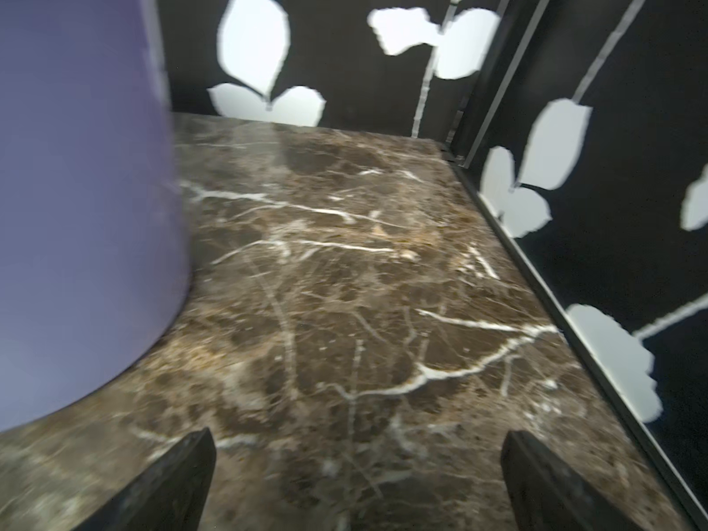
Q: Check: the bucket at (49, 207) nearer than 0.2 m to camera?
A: yes
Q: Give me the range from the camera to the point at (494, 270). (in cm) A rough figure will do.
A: Its depth is about 27 cm.
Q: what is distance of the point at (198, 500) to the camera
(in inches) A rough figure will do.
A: About 3 in.
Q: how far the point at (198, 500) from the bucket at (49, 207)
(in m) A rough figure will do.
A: Looks like 0.09 m.
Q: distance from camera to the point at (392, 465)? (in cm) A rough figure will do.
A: I'd say 16 cm.
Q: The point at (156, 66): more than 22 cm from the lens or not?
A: no
